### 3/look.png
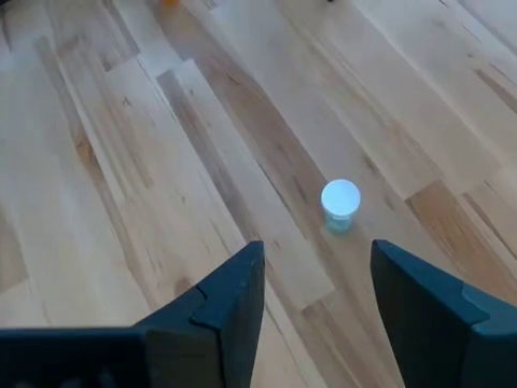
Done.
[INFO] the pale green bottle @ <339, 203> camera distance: 9.3 in
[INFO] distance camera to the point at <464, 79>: 12.5 in
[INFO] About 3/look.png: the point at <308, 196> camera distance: 12.0 in
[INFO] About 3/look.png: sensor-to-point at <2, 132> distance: 15.4 in
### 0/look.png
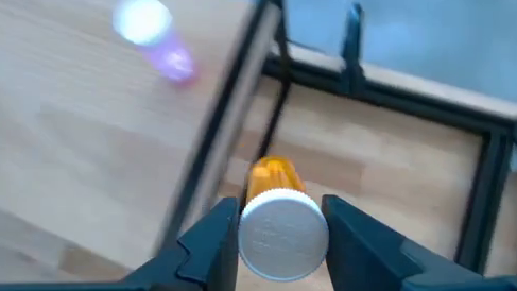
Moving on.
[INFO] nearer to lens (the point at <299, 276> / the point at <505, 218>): the point at <299, 276>
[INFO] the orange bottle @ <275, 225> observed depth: 3.7 in
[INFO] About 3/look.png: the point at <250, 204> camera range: 12.3 in
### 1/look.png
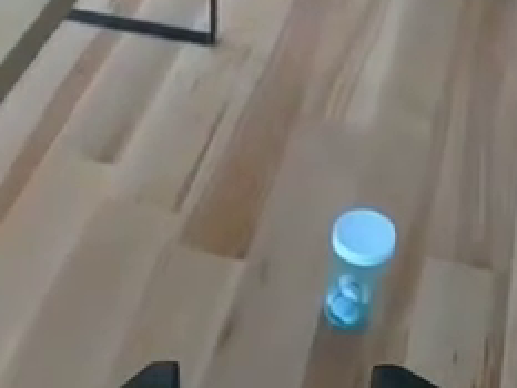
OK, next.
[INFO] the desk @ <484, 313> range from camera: 14.0 in
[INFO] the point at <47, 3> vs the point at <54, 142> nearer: the point at <47, 3>
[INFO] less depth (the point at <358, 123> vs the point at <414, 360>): the point at <414, 360>
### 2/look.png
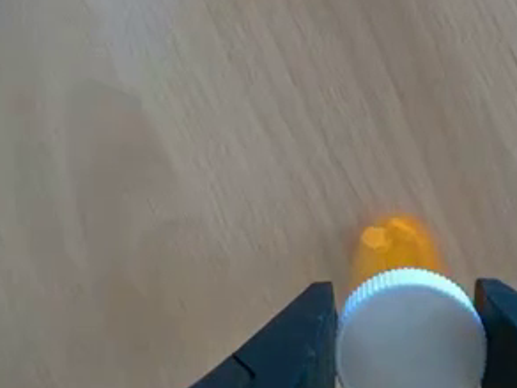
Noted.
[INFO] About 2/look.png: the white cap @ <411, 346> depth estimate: 3.6 in
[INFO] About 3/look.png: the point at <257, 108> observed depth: 13.6 in
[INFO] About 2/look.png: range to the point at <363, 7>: 6.1 in
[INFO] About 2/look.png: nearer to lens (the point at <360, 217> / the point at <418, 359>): the point at <418, 359>
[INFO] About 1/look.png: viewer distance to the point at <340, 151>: 16.9 in
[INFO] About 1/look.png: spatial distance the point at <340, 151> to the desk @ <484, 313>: 5.0 in
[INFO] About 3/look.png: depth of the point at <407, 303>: 3.1 in
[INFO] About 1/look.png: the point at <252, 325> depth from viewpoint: 13.7 in
